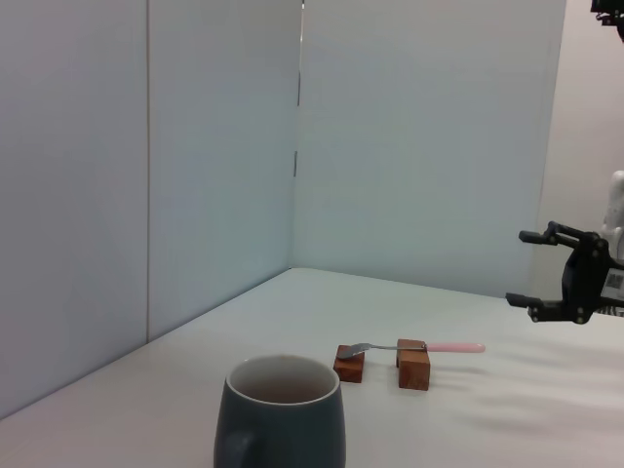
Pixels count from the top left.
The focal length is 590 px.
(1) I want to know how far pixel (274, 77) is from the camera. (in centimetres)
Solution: 92.2
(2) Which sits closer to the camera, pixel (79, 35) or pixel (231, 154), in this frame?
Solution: pixel (79, 35)
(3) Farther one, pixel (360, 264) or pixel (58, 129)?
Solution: pixel (360, 264)
